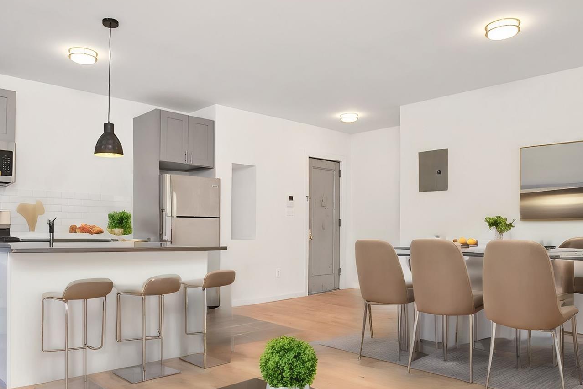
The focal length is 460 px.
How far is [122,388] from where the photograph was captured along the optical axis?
301cm

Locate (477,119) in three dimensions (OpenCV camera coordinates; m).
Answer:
(2.18, -0.86, 5.67)

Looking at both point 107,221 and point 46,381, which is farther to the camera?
point 107,221

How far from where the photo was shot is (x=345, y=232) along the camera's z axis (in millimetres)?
8190

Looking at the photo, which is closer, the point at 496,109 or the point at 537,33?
the point at 537,33

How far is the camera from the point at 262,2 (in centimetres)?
350

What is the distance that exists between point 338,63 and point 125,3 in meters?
2.14

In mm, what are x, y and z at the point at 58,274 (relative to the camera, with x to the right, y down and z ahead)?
(-1673, 578, 3216)

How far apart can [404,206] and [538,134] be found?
179 centimetres

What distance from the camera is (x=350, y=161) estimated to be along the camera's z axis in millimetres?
8285

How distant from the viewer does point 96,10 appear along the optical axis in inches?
140

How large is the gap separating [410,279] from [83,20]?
15.4 ft

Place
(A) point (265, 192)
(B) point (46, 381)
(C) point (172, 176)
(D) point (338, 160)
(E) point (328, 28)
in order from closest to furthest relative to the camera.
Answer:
(B) point (46, 381)
(E) point (328, 28)
(C) point (172, 176)
(A) point (265, 192)
(D) point (338, 160)

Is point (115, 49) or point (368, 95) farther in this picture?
point (368, 95)

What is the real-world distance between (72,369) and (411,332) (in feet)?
9.09

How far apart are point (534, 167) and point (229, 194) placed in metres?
3.59

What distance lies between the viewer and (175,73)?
4995 mm

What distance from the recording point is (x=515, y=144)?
5335 mm

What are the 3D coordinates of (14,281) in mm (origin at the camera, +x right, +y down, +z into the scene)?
(-1884, 590, 3026)

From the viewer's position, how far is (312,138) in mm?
7584

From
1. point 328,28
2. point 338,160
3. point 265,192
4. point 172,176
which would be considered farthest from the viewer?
point 338,160

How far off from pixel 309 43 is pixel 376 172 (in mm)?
3941

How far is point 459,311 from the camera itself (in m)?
3.33
